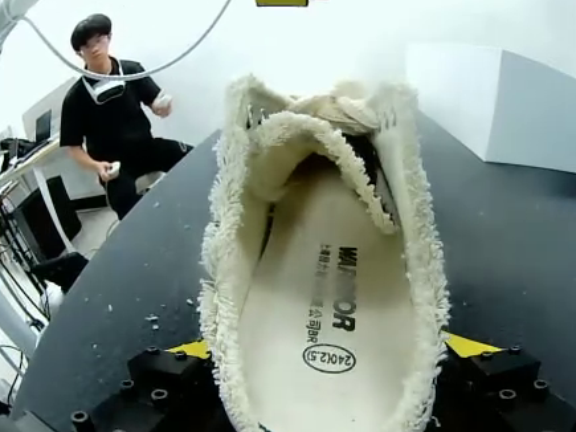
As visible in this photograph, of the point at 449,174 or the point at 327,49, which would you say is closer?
the point at 449,174

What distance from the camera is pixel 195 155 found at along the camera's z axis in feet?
1.154

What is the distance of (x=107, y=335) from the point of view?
127 mm

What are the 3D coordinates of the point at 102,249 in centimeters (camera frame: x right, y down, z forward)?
(-16.1, 2.4, 20.0)

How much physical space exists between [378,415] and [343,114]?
152 mm

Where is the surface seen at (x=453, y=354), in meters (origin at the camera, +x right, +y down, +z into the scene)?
(0.054, 0.046, 0.073)

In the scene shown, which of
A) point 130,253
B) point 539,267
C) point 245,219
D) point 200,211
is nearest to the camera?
point 245,219

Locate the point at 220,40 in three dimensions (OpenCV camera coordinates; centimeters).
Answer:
(-37.7, -88.1, 118.7)

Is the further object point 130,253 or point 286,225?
point 130,253

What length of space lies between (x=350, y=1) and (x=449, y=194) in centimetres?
123.3

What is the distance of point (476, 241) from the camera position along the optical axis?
0.158 m

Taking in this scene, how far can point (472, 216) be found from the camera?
18.2 cm

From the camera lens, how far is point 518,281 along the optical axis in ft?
0.403

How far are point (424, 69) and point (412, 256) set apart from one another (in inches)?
19.44

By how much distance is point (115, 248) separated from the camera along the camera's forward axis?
0.651ft

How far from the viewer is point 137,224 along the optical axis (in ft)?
0.733

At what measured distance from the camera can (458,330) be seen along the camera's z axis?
0.108 meters

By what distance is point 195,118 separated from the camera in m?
1.456

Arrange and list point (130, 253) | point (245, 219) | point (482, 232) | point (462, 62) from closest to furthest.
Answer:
point (245, 219)
point (482, 232)
point (130, 253)
point (462, 62)

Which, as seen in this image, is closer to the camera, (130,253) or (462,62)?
(130,253)

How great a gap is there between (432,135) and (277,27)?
1144mm

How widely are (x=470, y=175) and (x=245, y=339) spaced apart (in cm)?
26.3

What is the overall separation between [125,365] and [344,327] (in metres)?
0.114
